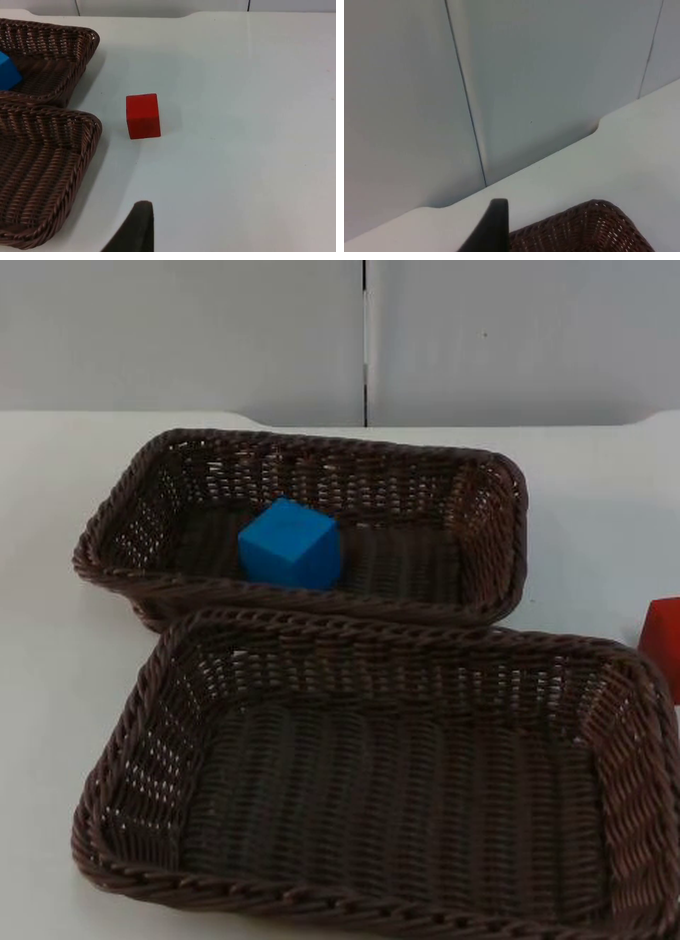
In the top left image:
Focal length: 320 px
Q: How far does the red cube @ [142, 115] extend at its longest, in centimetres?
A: Roughly 6.7 cm.
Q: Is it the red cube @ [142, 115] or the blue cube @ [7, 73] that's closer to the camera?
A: The red cube.
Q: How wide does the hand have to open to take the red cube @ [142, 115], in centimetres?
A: Roughly 4.6 cm.
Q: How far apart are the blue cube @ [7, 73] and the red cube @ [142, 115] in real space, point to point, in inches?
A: Roughly 10.2 in.
